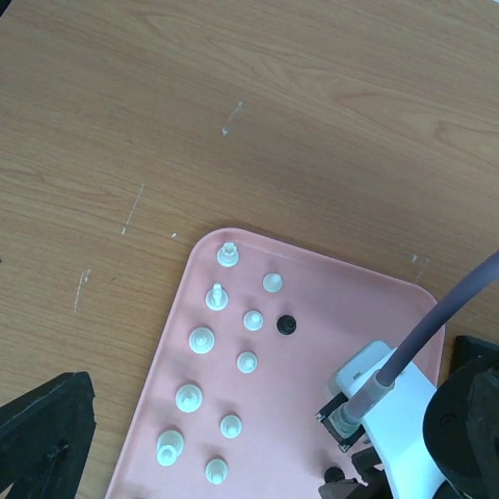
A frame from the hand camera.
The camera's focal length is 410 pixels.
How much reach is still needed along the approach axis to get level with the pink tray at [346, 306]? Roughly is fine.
9 inches.
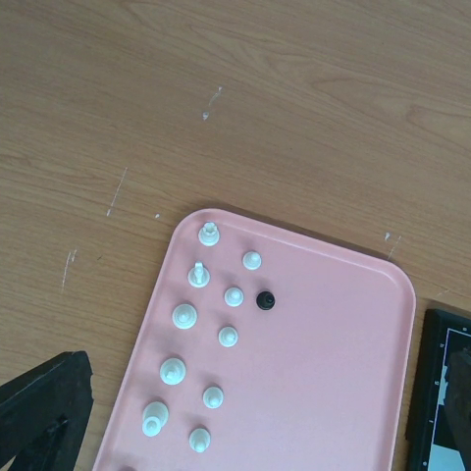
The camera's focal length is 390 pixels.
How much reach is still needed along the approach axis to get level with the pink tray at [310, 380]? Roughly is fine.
7 inches.
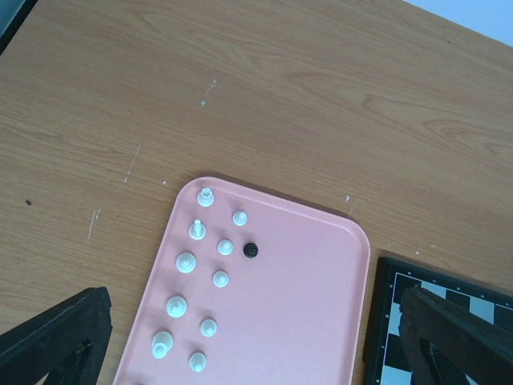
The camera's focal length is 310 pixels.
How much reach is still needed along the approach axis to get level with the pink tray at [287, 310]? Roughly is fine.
7 inches.
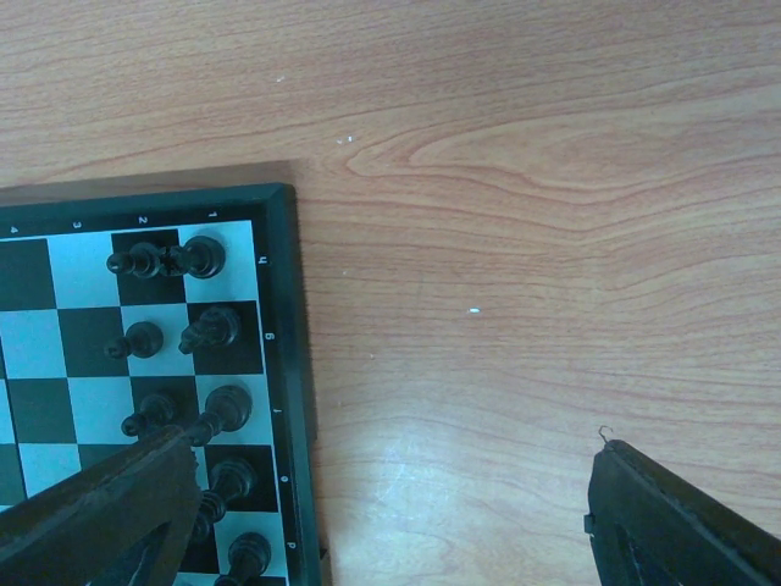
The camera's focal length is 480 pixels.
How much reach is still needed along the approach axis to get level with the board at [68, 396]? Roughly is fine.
4 inches.
